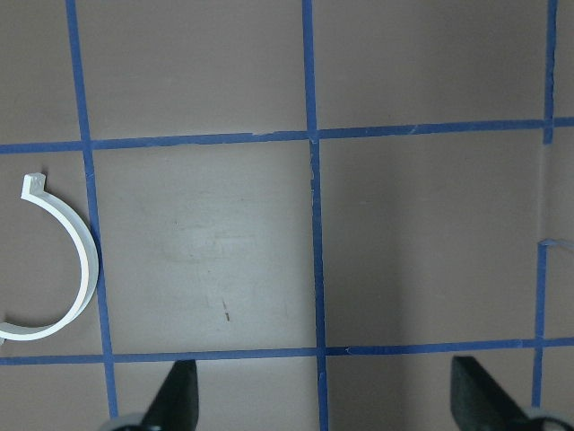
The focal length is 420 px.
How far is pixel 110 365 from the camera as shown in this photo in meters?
0.47

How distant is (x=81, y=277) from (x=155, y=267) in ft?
0.28

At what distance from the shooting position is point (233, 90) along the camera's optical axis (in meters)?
0.43

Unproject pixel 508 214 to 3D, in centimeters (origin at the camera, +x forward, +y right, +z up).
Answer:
(44.1, 23.3, 0.3)

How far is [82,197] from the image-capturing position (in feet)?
1.47

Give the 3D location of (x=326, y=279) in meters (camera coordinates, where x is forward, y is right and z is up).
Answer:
(0.455, 0.040, -0.068)

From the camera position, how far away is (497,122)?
0.43 m

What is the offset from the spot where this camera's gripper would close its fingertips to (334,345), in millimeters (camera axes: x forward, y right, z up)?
(304, 38, -85)

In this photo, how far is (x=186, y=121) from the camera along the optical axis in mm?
434

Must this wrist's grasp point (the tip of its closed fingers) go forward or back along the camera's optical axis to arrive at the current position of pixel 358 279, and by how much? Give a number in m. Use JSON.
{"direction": "forward", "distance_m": 0.294}

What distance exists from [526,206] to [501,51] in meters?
0.16

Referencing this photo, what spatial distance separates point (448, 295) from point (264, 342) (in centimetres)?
21.0

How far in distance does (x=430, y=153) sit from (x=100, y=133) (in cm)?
34.6

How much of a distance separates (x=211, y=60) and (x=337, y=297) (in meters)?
0.28

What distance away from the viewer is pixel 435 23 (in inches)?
16.39

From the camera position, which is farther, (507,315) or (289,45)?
(507,315)

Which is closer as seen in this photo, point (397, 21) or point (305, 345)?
point (397, 21)

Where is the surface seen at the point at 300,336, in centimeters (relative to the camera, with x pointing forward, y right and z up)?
(46.4, 1.2, -13.3)

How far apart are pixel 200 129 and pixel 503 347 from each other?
407 mm

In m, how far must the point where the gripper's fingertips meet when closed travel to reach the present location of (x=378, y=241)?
0.30

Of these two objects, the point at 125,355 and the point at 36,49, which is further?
the point at 125,355

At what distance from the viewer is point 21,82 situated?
1.417 ft

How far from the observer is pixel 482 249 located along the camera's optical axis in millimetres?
447

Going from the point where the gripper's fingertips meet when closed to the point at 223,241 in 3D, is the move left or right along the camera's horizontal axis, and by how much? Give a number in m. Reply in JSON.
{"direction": "left", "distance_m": 0.084}

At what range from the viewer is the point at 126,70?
1.405 ft
